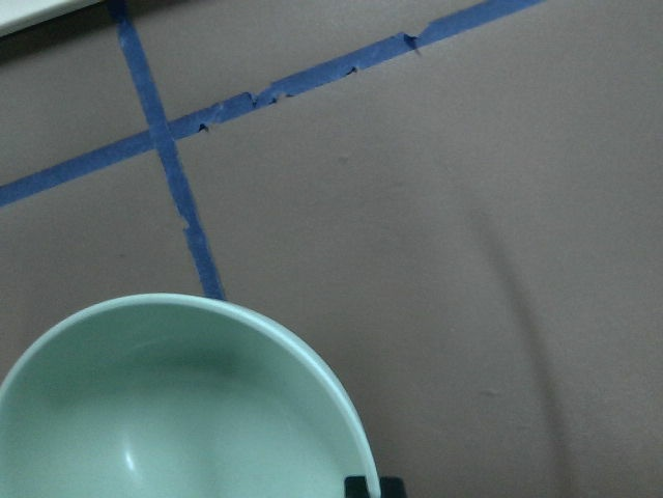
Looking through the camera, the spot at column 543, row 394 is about 8.4 inches away.
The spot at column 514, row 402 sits 8.4 inches from the camera.
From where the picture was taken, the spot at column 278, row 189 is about 8.8 inches away.
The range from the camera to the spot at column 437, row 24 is 8.7 inches.
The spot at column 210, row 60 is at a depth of 9.0 inches.
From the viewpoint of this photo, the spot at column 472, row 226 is 8.5 inches away.
